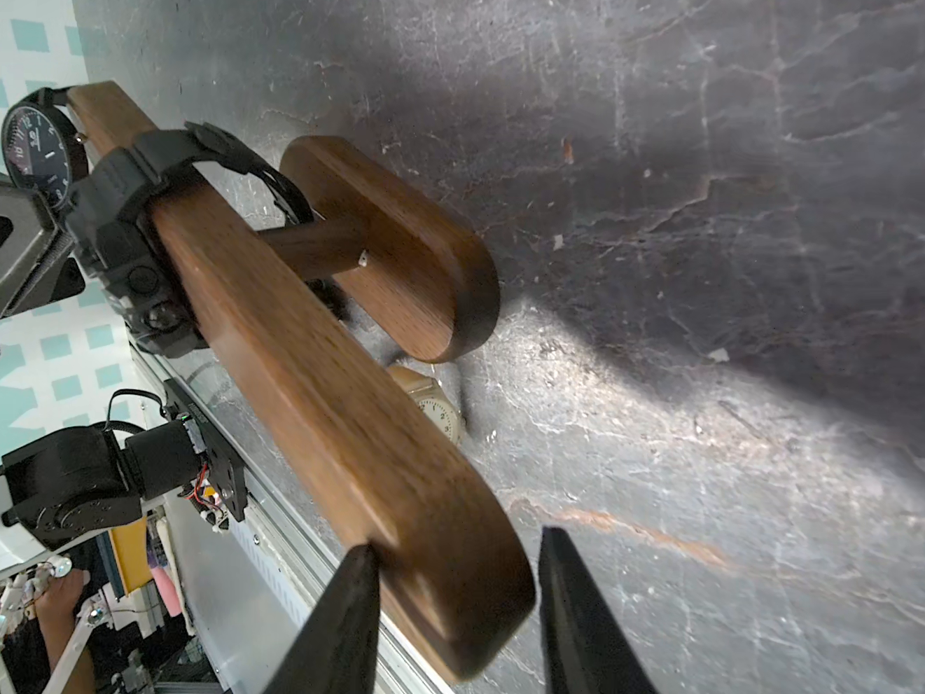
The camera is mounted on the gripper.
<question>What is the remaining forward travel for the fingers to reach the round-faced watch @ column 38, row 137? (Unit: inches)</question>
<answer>5.4 in</answer>
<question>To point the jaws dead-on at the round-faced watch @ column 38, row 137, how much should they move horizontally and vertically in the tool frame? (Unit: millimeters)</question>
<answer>170 mm to the left and 62 mm up</answer>
